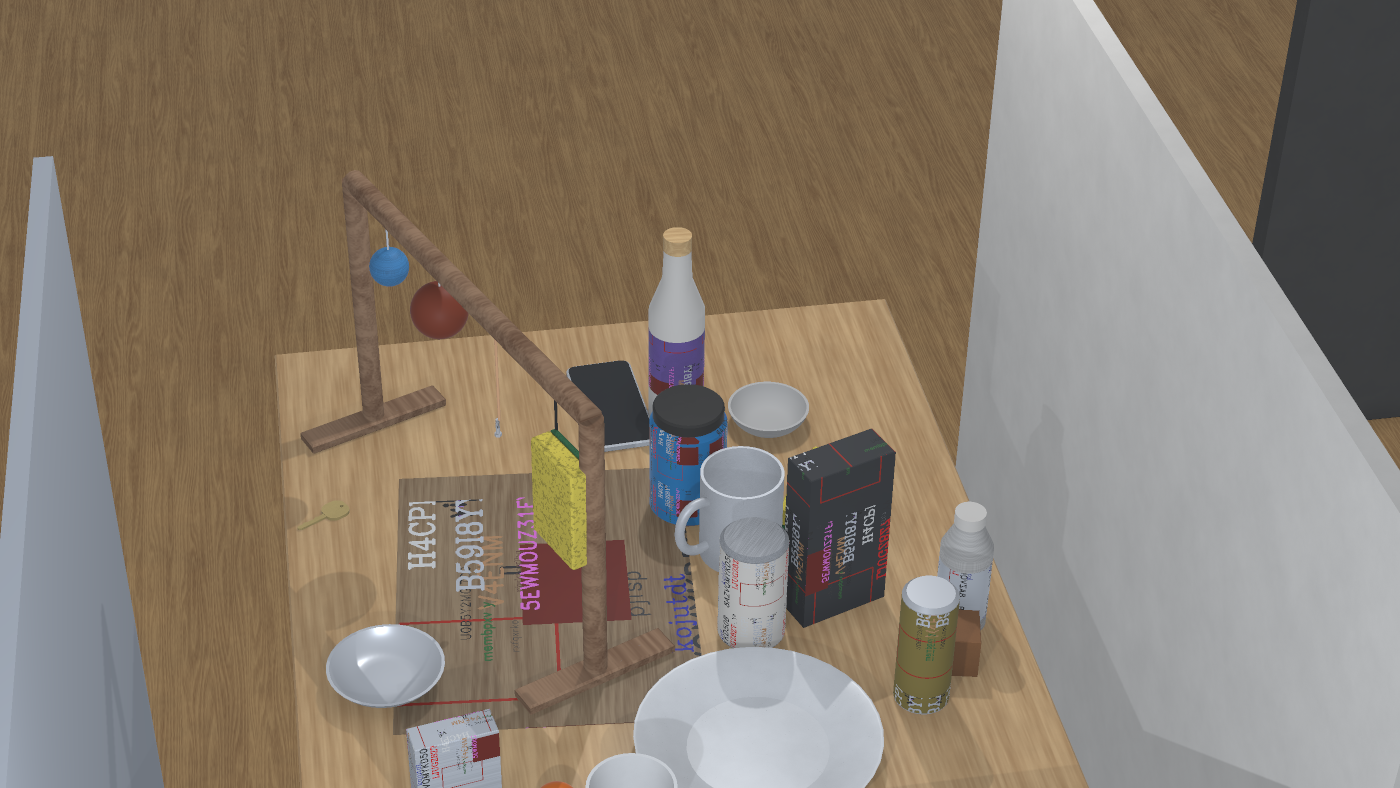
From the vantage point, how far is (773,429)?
99.67 inches

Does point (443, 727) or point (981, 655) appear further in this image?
point (981, 655)

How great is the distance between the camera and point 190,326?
4.268m

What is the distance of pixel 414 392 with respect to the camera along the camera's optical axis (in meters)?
2.597

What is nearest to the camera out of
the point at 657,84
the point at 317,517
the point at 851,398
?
the point at 317,517

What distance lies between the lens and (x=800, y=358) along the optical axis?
267.8 centimetres

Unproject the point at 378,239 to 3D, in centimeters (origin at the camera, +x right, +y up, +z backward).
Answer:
(-61.0, 29.3, -450.1)

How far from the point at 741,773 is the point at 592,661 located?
0.185 m

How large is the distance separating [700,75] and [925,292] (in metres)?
0.898

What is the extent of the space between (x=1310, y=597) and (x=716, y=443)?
689 mm

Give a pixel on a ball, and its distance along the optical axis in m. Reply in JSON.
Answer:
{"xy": [389, 266], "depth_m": 2.357}

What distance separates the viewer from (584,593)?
2193mm

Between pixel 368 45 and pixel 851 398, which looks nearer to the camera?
pixel 851 398

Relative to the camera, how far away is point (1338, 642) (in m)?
1.847

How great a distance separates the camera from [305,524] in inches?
95.77

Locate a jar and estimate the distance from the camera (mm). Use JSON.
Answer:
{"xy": [682, 446], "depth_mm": 2371}

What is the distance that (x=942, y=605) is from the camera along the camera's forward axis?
2.153m

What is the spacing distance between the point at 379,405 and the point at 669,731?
0.561 meters

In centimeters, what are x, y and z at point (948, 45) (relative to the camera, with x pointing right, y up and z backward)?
(53.7, 75.4, -513.4)
